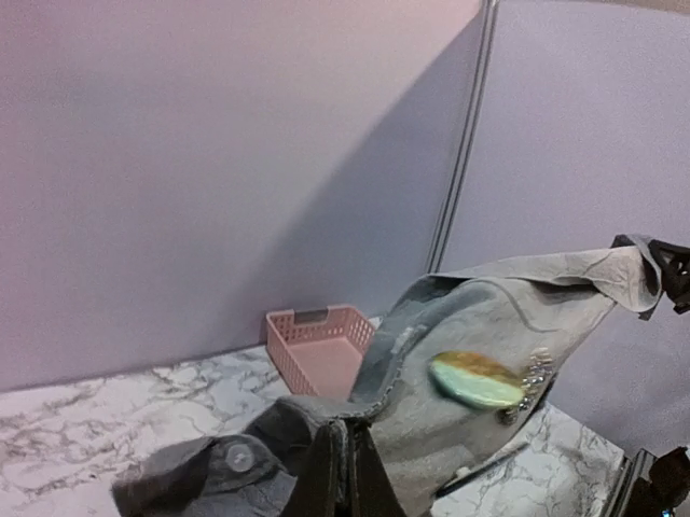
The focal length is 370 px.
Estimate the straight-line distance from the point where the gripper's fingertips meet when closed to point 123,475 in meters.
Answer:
0.485

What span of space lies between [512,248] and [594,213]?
227mm

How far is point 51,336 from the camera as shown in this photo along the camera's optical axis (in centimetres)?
45.7

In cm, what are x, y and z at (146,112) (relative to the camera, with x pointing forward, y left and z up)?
(44.5, 27.7, 19.9)

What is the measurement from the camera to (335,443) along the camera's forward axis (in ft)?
0.273

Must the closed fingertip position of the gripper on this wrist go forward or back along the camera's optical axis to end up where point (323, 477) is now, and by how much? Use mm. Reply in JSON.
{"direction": "back", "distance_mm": 25}

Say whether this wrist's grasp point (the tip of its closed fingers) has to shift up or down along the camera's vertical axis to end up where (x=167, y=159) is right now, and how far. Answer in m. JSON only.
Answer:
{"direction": "up", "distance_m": 0.191}

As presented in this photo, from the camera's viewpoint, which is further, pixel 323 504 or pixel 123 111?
pixel 123 111

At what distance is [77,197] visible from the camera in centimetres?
42.5

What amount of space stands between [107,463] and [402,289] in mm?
806

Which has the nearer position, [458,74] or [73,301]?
[73,301]

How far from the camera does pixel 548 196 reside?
0.750 metres

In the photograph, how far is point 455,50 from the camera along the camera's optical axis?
2.531 ft

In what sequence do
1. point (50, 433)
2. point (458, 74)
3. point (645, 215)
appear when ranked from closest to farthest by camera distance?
1. point (50, 433)
2. point (645, 215)
3. point (458, 74)

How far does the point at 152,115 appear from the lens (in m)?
0.454

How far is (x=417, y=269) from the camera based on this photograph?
1.003 metres

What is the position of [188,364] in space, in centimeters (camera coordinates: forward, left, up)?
(63.5, 29.1, -21.2)

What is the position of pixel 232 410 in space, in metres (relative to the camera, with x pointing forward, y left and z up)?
(0.556, 0.182, -0.263)

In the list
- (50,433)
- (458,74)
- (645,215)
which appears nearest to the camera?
(50,433)

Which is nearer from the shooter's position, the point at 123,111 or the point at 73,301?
the point at 123,111

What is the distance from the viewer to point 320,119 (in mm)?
632

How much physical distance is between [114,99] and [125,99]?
0.052 ft

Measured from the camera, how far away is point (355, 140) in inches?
27.40

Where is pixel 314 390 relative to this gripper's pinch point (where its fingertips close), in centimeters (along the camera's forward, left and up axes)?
(45.5, 4.3, -16.3)

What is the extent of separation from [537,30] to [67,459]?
1245mm

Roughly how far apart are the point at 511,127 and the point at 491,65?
0.600ft

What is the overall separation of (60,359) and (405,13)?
92.2 centimetres
